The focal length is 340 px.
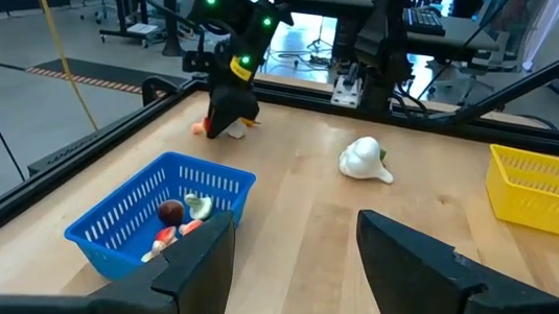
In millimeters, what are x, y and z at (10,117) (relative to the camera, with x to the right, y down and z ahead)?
(-1852, -275, 2256)

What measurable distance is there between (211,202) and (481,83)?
12.276 feet

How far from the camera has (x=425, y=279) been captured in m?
0.069

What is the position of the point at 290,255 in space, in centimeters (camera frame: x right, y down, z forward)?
(1.2, 10.0, 34.1)

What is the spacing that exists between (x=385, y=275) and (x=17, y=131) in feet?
8.690

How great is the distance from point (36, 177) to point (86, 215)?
0.157 meters

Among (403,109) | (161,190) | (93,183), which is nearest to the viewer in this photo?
(161,190)

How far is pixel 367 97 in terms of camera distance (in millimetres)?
649

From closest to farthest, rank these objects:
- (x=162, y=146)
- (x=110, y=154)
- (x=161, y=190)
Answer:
1. (x=161, y=190)
2. (x=110, y=154)
3. (x=162, y=146)

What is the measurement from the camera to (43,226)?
0.339 metres

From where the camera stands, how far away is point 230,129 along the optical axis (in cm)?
54.3

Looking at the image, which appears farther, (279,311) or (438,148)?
(438,148)

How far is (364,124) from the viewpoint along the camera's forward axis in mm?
637

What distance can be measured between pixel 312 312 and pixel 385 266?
227mm

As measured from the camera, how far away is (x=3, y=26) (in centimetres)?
425.4

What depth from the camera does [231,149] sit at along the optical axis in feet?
1.686

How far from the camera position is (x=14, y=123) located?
2.188m

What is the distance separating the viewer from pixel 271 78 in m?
0.785

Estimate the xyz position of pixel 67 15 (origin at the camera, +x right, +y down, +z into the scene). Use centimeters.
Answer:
(-316.7, -212.1, 498.7)

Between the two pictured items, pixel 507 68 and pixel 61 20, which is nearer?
pixel 507 68

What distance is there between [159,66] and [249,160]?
3294 millimetres

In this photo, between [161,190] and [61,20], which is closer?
[161,190]

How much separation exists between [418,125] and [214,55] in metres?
0.389
